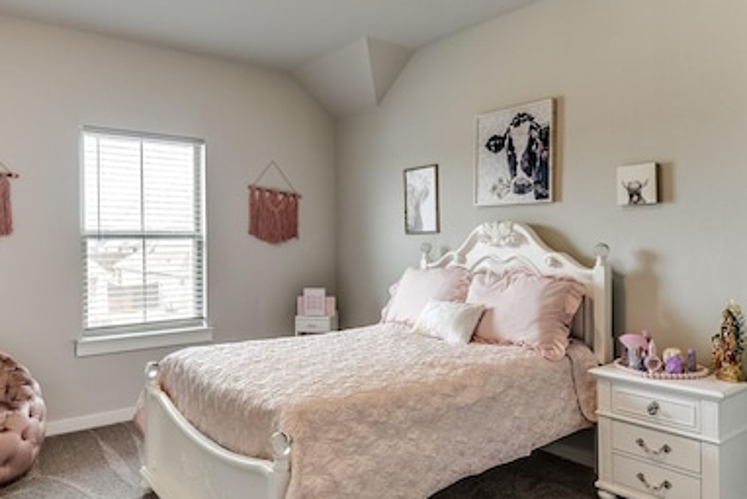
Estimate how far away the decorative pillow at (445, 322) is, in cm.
319.1
